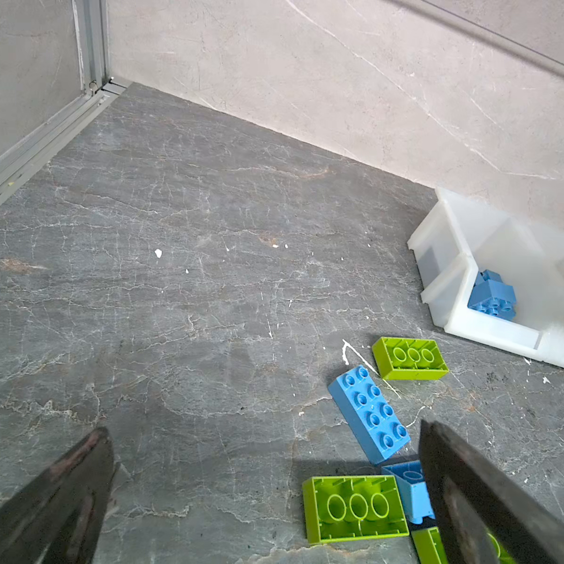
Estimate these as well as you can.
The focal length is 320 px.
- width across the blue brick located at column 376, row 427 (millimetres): 35
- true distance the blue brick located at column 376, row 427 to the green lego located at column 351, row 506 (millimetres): 54
